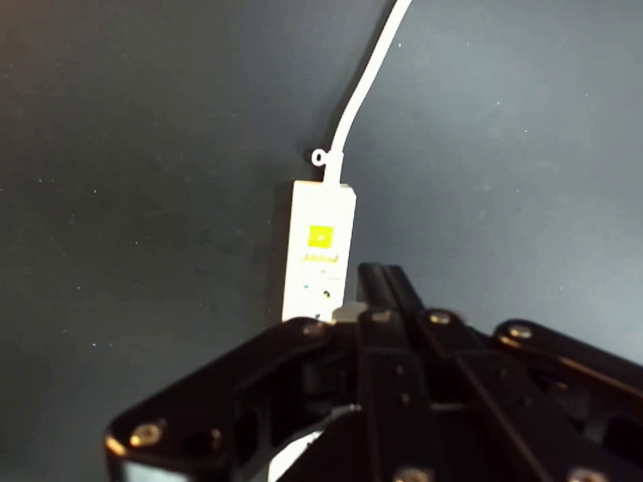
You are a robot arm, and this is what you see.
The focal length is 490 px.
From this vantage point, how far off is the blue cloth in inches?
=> No blue cloth in this image
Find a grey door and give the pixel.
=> Not in view
